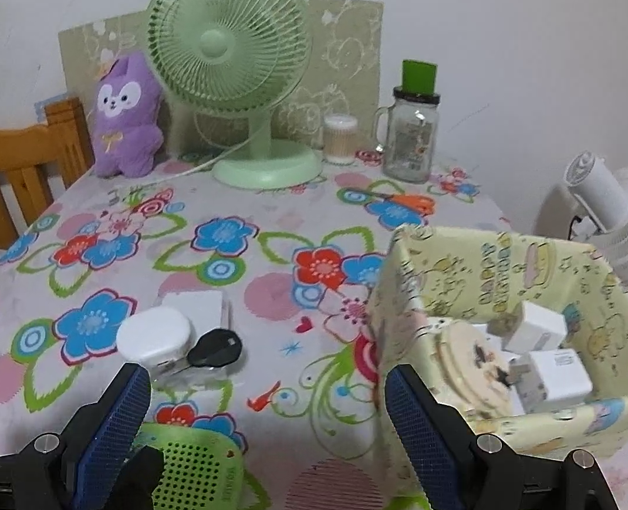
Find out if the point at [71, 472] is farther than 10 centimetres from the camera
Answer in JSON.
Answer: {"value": false}
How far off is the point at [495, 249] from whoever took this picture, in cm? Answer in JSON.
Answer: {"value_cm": 24.8}
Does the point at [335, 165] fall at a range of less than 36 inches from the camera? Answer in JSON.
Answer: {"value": true}
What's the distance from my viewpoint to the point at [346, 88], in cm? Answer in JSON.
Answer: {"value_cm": 59.7}
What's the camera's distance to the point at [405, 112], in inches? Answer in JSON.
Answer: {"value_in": 19.3}
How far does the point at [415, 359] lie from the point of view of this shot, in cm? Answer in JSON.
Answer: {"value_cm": 16.4}
